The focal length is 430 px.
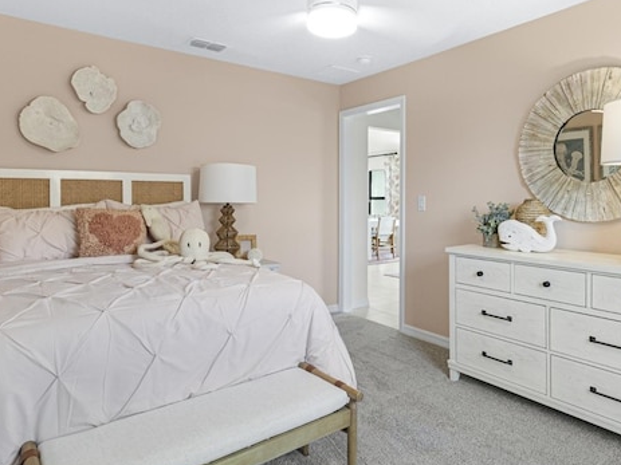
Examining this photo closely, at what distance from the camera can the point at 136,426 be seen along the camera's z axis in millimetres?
1576

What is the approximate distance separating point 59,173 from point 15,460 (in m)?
2.22

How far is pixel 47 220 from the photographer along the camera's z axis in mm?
2769

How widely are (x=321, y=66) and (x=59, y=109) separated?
2058 millimetres

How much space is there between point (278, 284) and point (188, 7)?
1.87 meters

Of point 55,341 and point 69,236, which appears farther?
point 69,236

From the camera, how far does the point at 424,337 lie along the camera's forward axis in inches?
141

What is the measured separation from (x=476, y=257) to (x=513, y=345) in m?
0.55

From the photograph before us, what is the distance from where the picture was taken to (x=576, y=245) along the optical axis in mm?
2483

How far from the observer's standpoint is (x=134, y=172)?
3.50 m

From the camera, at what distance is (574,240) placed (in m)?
2.49

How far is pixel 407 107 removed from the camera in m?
3.65

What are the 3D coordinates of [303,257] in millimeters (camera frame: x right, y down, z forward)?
(-49, 253, 4346)

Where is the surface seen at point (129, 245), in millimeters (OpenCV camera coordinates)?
(-1117, 80, 2825)

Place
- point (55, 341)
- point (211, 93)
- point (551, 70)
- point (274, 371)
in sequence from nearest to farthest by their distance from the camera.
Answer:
point (55, 341) → point (274, 371) → point (551, 70) → point (211, 93)

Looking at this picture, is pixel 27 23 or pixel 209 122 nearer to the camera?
pixel 27 23

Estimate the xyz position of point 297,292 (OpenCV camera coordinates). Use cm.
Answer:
(-6, 29, 210)

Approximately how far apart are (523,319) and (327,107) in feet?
9.62

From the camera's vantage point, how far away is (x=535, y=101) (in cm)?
266

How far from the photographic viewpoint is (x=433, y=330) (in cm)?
349

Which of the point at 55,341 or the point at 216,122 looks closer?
the point at 55,341

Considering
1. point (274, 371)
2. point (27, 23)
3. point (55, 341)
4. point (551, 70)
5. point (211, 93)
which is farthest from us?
point (211, 93)

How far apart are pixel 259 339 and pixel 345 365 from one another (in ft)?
1.56
